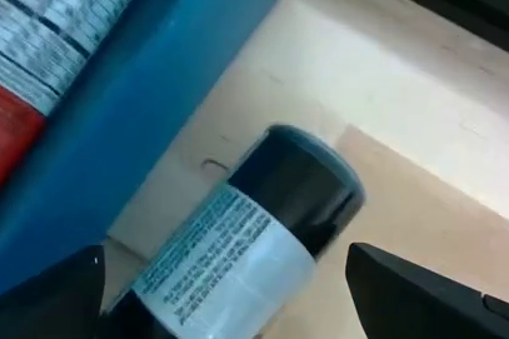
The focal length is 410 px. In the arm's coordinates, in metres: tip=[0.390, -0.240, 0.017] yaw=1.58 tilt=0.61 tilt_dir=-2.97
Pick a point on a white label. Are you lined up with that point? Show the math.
White label: pixel (230, 269)
Going straight down, the gripper lands at: (236, 266)
Error right in the image ≈ -0.001 m
Error up in the image ≈ -0.001 m
Image right, in the arm's axes = (cos(yaw), sin(yaw)) = (cos(1.58), sin(1.58)) = (-0.009, 1.000)
Image up, in the arm's axes = (-sin(yaw), cos(yaw)) = (-1.000, -0.009)
Move = error right × image right + error up × image up = -0.001 × (-0.009, 1.000) + (-0.001) × (-1.000, -0.009) = (0.001, -0.001) m
Goal = tip + move = (0.390, -0.240) + (0.001, -0.001) = (0.391, -0.241) m
Length of the move = √(0.001² + (-0.001)²) = 0.001 m
Lined up (within 0.02 m)? 0.001 < 0.02, so yes
